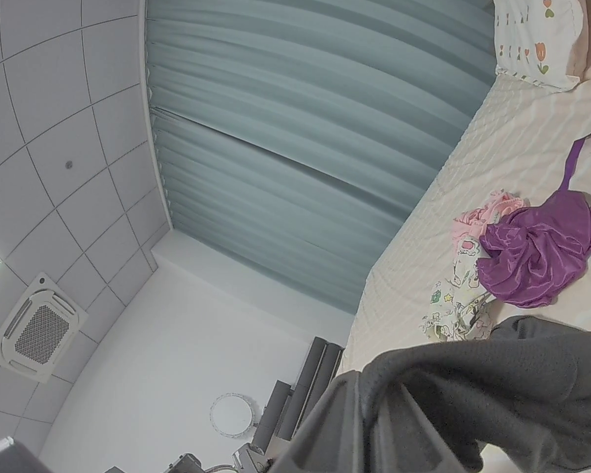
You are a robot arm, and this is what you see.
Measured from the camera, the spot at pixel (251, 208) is 2.59 metres away.
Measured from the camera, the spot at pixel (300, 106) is 1.65 metres away.
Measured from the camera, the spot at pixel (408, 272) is 1.03 metres away.
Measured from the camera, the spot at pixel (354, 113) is 1.52 metres away.
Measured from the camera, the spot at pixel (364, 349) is 1.16 metres away.
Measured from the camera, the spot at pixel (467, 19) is 0.88 metres away.
